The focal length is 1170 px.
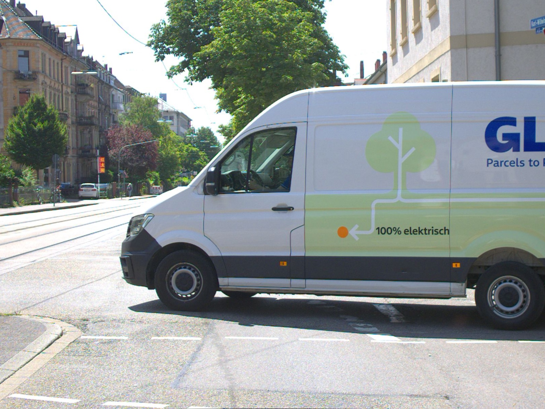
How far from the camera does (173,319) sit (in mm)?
12562

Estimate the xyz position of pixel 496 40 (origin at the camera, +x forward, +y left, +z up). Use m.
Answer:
(22.96, -4.40, 3.21)

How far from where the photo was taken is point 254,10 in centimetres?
5211

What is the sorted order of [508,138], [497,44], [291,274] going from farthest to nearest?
[497,44] → [291,274] → [508,138]

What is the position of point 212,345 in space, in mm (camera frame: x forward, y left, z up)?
(10895, 557, -1311)

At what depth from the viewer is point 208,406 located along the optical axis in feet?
26.4

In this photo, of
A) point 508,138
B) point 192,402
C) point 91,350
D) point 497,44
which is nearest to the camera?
point 192,402

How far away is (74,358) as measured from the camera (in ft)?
33.2

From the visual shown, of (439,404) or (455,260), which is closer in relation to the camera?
(439,404)

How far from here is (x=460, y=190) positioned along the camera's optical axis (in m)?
12.1

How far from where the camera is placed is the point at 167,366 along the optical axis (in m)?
9.70

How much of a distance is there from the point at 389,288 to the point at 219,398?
438 cm

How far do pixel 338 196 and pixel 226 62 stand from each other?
46540 mm

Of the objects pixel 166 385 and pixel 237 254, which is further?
pixel 237 254

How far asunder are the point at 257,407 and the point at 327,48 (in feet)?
181

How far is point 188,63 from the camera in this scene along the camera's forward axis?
6522 centimetres

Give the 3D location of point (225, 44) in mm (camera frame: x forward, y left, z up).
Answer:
(53571, 2146, 7314)

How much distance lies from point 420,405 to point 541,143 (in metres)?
4.49

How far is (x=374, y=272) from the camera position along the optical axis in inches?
488

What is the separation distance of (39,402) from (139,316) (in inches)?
186

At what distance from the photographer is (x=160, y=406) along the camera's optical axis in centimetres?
806

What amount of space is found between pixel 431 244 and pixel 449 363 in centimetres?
237

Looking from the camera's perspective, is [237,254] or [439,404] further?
[237,254]
